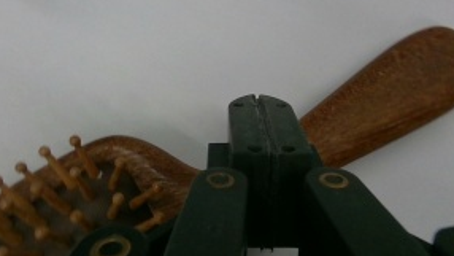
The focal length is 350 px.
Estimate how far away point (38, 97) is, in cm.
13.3
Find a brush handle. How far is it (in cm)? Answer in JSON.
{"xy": [423, 75], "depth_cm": 12.3}
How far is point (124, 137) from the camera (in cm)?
12.7
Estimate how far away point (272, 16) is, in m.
0.142
